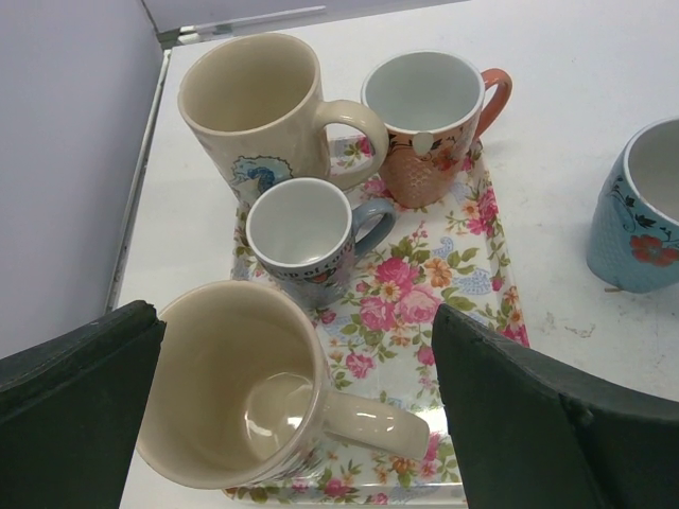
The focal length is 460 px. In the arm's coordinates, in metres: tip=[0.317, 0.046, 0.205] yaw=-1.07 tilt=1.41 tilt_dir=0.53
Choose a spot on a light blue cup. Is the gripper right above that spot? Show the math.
Light blue cup: at (671, 161)
Spot straight below the gripper: (318, 364)
Error right in the picture: about 0.215 m
Error up in the picture: about 0.138 m
Picture right, in the arm's axes = (cos(yaw), sin(yaw)) = (cos(-1.07), sin(-1.07)) = (0.480, -0.877)
Picture up, in the arm's axes = (-sin(yaw), cos(yaw)) = (0.877, 0.480)
Move = error right * picture right + error up * picture up = 0.215 * (0.480, -0.877) + 0.138 * (0.877, 0.480) = (0.224, -0.122) m
New position = tip + move = (0.317, 0.046) + (0.224, -0.122) = (0.541, -0.076) m
Distance to move = sqrt(0.224^2 + (-0.122)^2) = 0.255 m
Lined up (within 0.02 m)? 0.255 >= 0.02, so no
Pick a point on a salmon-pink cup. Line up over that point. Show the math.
Salmon-pink cup: at (423, 89)
Spot straight below the gripper: (318, 364)
Error right in the picture: about 0.071 m
Error up in the picture: about 0.220 m
Picture right, in the arm's axes = (cos(yaw), sin(yaw)) = (cos(-1.07), sin(-1.07)) = (0.480, -0.877)
Picture up, in the arm's axes = (-sin(yaw), cos(yaw)) = (0.877, 0.480)
Move = error right * picture right + error up * picture up = 0.071 * (0.480, -0.877) + 0.220 * (0.877, 0.480) = (0.227, 0.043) m
New position = tip + move = (0.317, 0.046) + (0.227, 0.043) = (0.544, 0.089) m
Distance to move = sqrt(0.227^2 + 0.043^2) = 0.231 m
Lined up to begin with (within 0.02 m)? 0.231 >= 0.02, so no
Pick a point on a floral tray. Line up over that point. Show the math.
Floral tray: at (439, 262)
Spot straight below the gripper: (318, 364)
Error right in the picture: about 0.075 m
Error up in the picture: about 0.118 m
Picture right, in the arm's axes = (cos(yaw), sin(yaw)) = (cos(-1.07), sin(-1.07)) = (0.480, -0.877)
Picture up, in the arm's axes = (-sin(yaw), cos(yaw)) = (0.877, 0.480)
Move = error right * picture right + error up * picture up = 0.075 * (0.480, -0.877) + 0.118 * (0.877, 0.480) = (0.139, -0.009) m
New position = tip + move = (0.317, 0.046) + (0.139, -0.009) = (0.456, 0.037) m
Distance to move = sqrt(0.139^2 + (-0.009)^2) = 0.139 m
Lined up to begin with (within 0.02 m)? 0.139 >= 0.02, so no
